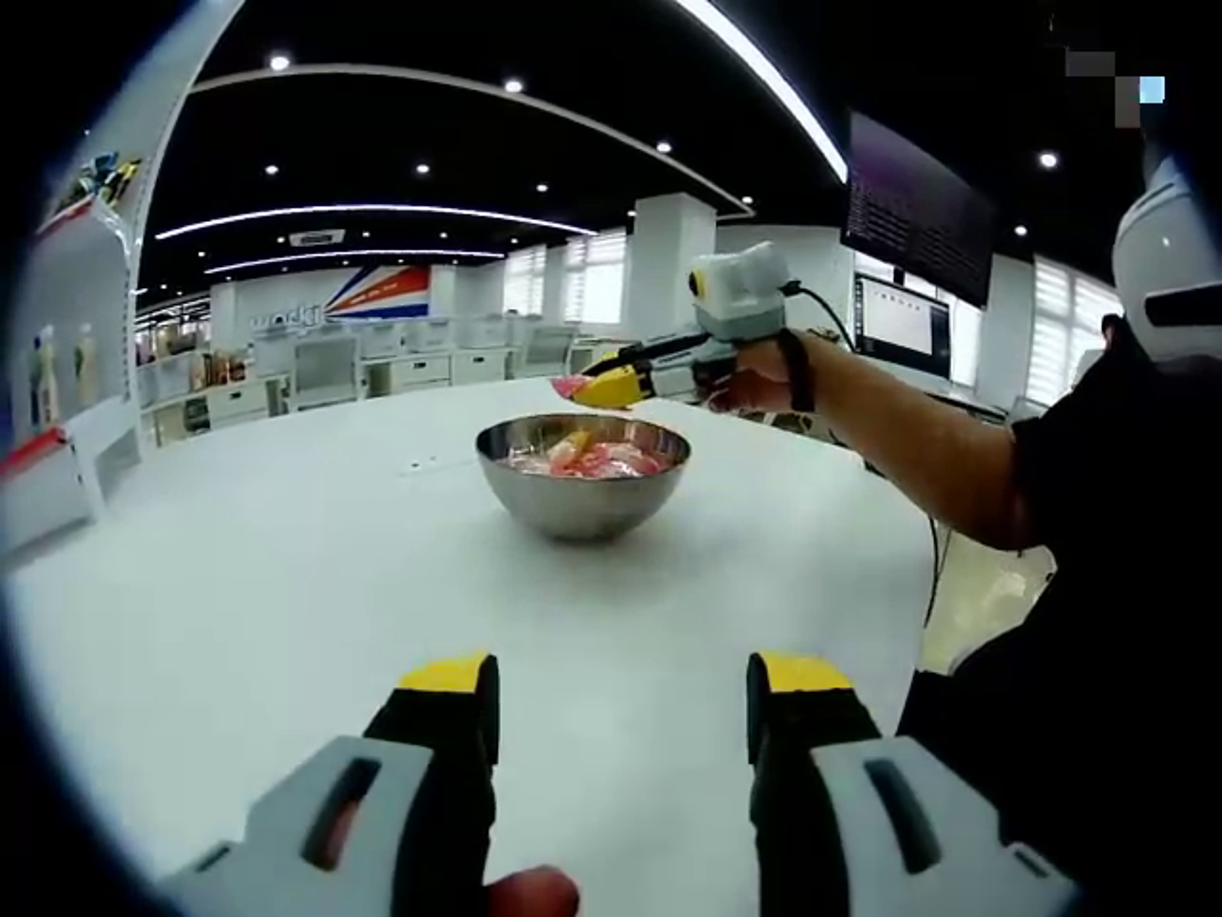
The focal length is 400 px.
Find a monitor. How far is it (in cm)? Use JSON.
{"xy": [902, 325], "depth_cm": 81.6}
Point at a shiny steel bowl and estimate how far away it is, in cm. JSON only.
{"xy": [566, 507], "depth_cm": 30.1}
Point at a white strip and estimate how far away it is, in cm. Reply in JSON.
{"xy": [340, 253], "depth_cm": 476.1}
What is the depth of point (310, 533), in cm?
32.0
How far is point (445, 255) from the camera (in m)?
5.803
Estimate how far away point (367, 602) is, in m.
0.251
